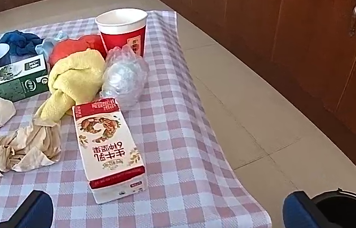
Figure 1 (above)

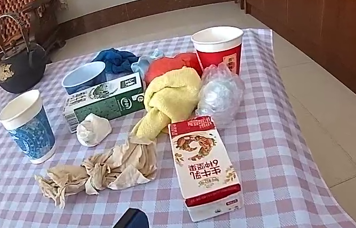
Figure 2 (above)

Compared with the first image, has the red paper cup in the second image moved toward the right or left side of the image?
right
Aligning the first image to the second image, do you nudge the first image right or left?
right
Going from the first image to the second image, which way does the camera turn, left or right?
left
